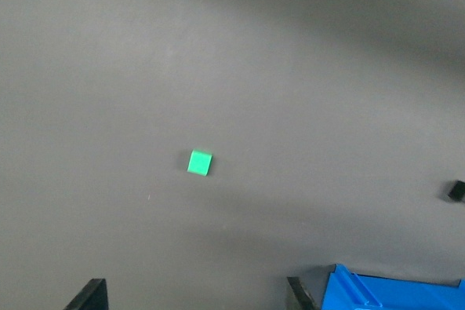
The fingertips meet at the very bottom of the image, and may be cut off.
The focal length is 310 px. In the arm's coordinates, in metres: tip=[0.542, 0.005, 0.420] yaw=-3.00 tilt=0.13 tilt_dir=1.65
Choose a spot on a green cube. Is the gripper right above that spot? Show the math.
Green cube: pixel (199, 162)
Where the gripper would land: (212, 167)
Error right in the image ~ -0.023 m
Error up in the image ~ 0.013 m
Image right, in the arm's axes = (cos(yaw), sin(yaw)) = (cos(-3.00), sin(-3.00)) = (-0.990, -0.141)
Image up, in the arm's axes = (-sin(yaw), cos(yaw)) = (0.141, -0.990)
Move = error right * image right + error up * image up = -0.023 * (-0.990, -0.141) + 0.013 * (0.141, -0.990) = (0.025, -0.010) m
New position = tip + move = (0.542, 0.005) + (0.025, -0.010) = (0.567, -0.005) m
Length of the move = sqrt(0.025**2 + (-0.010)**2) = 0.027 m
Lined up (within 0.02 m)? 0.027 >= 0.02, so no
